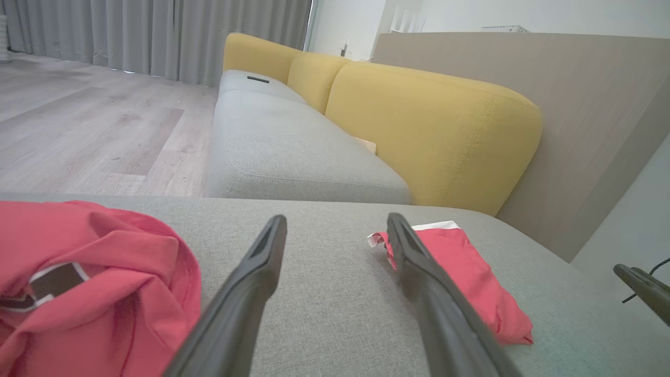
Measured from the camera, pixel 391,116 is 997 mm away.
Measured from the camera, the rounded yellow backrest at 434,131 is 792 mm away.
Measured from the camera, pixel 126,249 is 156 mm away.
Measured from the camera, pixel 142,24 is 2628 mm away.
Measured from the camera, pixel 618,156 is 628 mm away.
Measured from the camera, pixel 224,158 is 631 mm away.
